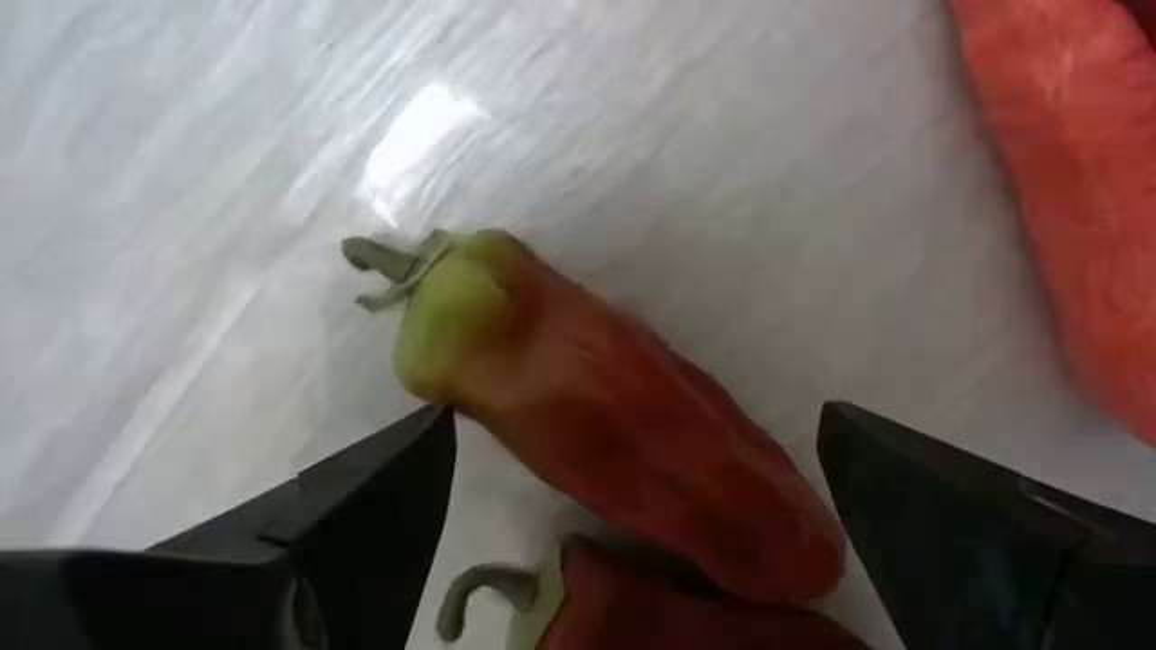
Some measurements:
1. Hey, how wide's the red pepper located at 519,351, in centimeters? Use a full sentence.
The red pepper located at 519,351 measures 3.7 cm across.
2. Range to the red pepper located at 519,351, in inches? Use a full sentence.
The range from the camera to the red pepper located at 519,351 is 4.3 in.
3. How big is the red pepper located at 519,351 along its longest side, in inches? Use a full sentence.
The estimated length of the red pepper located at 519,351 is 5.2 in.
